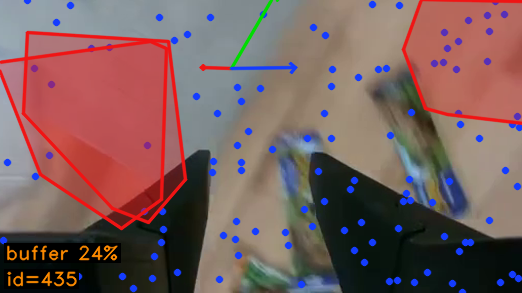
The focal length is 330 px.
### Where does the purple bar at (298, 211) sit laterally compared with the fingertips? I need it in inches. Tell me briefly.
1.7 in to the right to line up with the purple bar at (298, 211).

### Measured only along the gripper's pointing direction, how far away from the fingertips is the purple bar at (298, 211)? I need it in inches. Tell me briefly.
About 5.5 in.

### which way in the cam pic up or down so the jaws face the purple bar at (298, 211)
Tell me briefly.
Down in the wrist-cam view.

